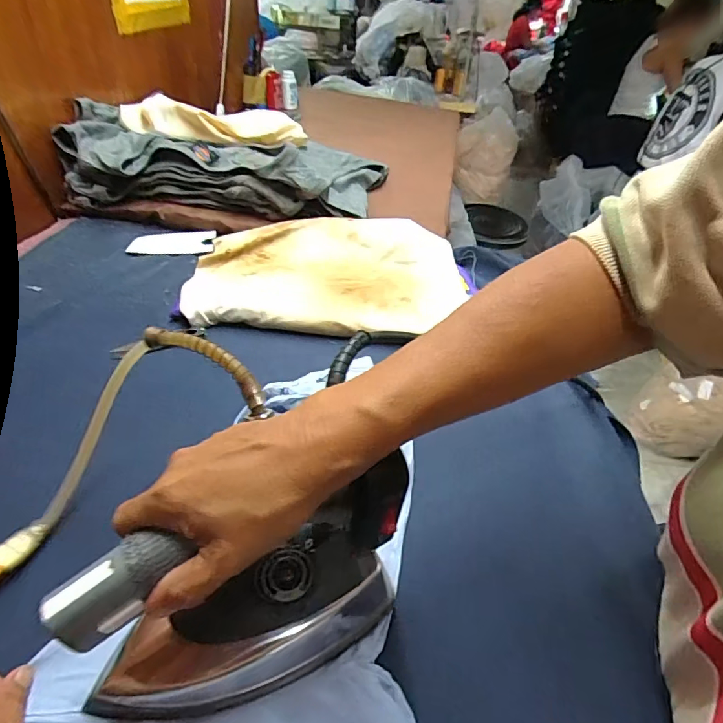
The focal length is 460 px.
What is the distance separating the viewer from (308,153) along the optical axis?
0.867 metres

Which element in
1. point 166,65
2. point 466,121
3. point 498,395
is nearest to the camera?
point 498,395

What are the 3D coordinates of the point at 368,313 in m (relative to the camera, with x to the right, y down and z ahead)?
(0.009, -0.059, 0.580)

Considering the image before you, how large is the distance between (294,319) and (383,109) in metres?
1.369

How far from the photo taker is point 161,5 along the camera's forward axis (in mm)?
1066

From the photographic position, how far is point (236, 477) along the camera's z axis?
22.2 cm

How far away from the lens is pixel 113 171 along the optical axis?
74.5 cm

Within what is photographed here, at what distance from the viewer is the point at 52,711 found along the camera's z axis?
0.274 metres

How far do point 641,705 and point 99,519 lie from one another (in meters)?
0.417

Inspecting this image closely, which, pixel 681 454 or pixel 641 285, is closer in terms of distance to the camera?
pixel 641 285

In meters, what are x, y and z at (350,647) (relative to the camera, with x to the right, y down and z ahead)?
(-0.007, 0.188, 0.306)

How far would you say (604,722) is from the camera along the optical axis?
0.987 ft

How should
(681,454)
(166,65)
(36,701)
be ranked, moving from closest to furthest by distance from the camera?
1. (36,701)
2. (166,65)
3. (681,454)

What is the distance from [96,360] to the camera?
0.519 m

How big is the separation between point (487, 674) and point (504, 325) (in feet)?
0.826

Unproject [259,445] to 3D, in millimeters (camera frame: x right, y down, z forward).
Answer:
(-51, 42, 232)

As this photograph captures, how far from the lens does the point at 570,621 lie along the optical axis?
34.3cm

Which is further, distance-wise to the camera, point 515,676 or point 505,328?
point 515,676

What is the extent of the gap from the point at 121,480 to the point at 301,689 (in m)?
0.224

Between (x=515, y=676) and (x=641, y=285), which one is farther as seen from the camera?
(x=515, y=676)

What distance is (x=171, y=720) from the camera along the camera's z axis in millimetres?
274

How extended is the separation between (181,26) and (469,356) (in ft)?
4.510

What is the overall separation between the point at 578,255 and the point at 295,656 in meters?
0.291
